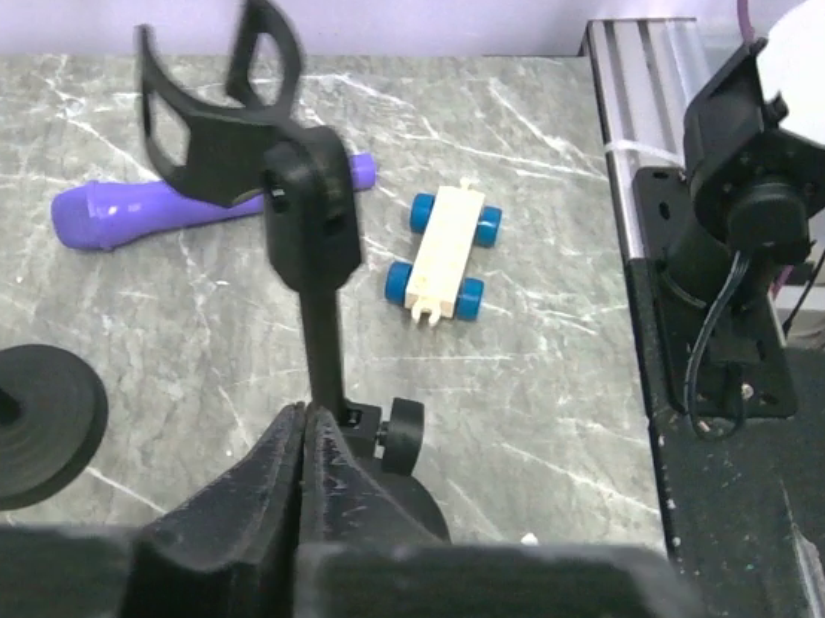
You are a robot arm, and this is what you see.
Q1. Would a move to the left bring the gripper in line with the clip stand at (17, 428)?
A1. Yes.

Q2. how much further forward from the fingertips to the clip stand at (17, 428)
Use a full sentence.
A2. The approach-axis offset between the TCP and the clip stand at (17, 428) is 5.0 inches.

